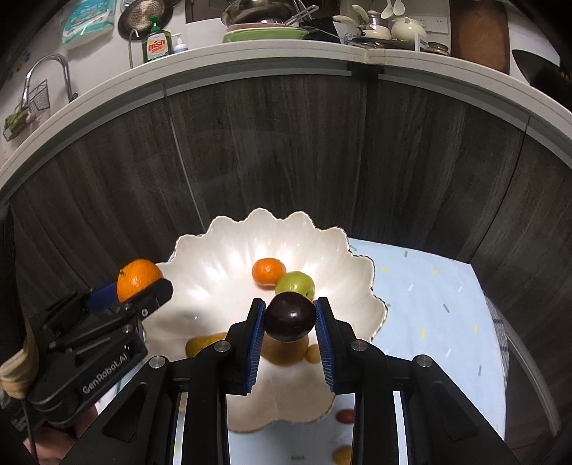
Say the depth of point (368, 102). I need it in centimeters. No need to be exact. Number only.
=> 43
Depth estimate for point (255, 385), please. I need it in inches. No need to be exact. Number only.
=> 8
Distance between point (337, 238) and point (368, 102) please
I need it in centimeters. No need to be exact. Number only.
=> 40
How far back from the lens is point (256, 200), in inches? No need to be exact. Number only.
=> 20
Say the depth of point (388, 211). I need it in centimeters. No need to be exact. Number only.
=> 53
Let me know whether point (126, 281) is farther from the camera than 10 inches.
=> no
